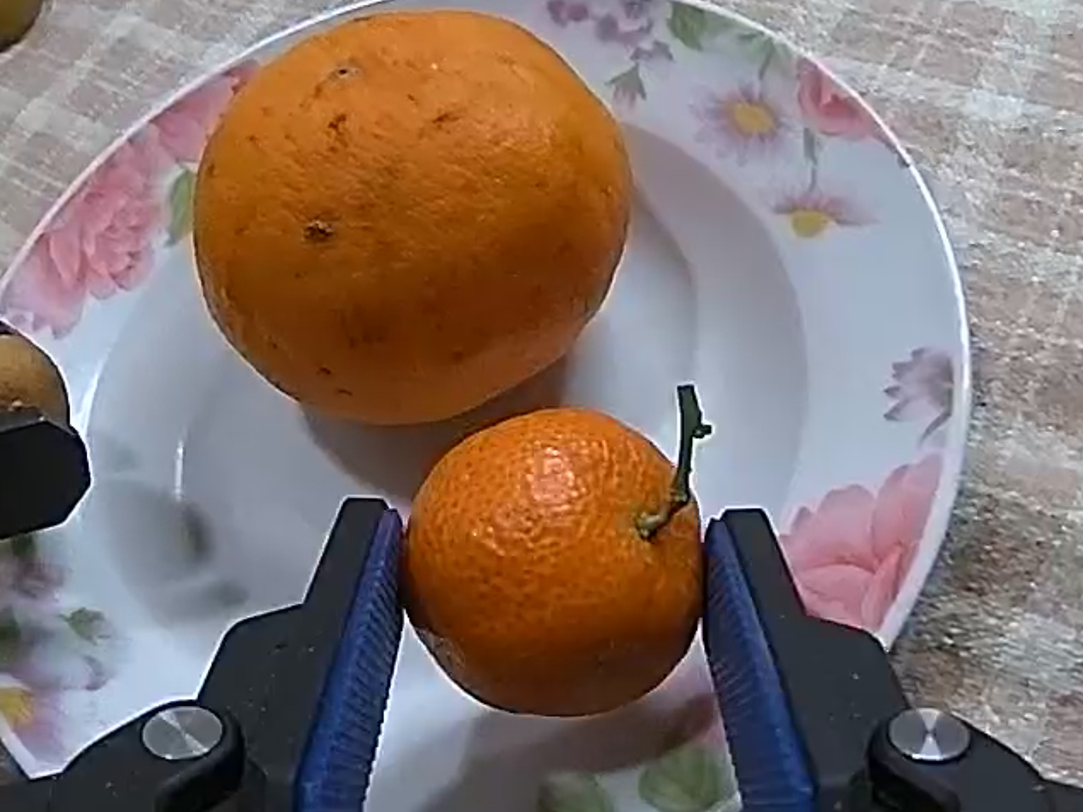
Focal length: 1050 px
- Need to know the nearer one: the white floral plate @ (785, 280) or the large orange @ (415, 197).
- The large orange
- I'm about to grab the large orange @ (415, 197). How wide is it in centimetres?
- 7.1 cm
